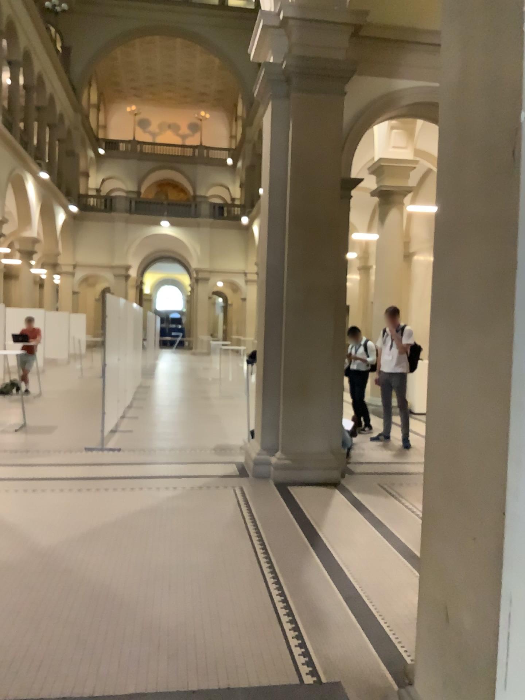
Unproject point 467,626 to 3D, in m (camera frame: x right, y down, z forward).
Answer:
(0.61, 0.84, 1.74)

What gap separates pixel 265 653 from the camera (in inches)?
109

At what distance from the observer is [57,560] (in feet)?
12.4

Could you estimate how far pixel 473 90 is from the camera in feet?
5.86

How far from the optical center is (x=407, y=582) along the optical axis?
3.62 m

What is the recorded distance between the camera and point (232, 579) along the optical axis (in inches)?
141

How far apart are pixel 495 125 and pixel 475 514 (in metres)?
1.10

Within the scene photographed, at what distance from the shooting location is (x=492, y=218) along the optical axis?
5.48 ft

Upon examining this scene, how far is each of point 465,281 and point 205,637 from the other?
7.11ft

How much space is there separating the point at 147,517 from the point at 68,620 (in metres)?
1.68

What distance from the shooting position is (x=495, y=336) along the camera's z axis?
167 cm

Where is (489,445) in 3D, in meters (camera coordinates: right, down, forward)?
(0.64, 0.29, 1.65)

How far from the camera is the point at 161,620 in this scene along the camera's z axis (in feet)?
10.0

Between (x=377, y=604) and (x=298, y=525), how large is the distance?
1373 millimetres

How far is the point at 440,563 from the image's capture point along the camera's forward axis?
193 centimetres

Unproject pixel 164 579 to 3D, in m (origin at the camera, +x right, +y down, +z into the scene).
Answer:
(-0.59, 1.43, 3.55)
